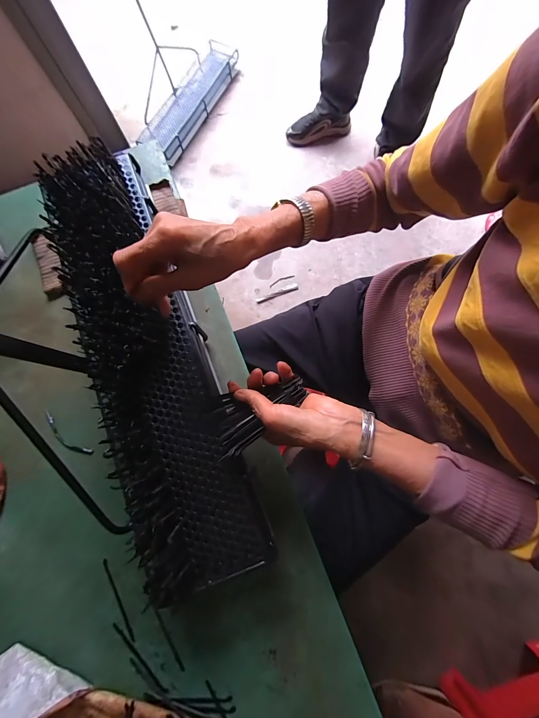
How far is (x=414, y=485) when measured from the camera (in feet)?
0.921

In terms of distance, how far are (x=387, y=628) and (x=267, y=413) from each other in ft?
3.619

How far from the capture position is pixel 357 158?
128.0cm

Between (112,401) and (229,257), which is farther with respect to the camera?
(112,401)

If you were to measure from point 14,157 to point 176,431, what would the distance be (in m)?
1.569

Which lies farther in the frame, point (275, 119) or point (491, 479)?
point (275, 119)

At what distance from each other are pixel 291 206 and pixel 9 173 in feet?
5.253

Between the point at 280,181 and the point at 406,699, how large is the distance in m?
1.810

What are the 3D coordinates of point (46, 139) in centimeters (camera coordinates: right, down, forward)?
(-91.3, -89.7, 117.6)

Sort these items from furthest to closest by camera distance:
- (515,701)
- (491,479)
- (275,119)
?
(275,119) → (515,701) → (491,479)

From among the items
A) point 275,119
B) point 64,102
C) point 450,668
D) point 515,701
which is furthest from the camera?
point 275,119

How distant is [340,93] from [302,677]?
1.675m

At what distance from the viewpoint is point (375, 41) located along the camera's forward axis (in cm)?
97.6

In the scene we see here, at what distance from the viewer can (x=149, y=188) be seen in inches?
20.54

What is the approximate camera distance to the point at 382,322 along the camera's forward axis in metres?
0.429

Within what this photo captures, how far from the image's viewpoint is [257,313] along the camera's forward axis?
1110 mm

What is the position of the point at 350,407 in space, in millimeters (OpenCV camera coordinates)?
(85, 51, 305)

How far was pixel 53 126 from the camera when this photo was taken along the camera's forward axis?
114.2 centimetres

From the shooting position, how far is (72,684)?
1.185 ft

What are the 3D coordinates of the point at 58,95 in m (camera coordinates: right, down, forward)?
(-0.774, -0.966, 1.055)

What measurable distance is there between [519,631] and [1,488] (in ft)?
4.785

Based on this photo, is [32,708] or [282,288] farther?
[282,288]

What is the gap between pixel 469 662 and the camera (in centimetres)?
88.5
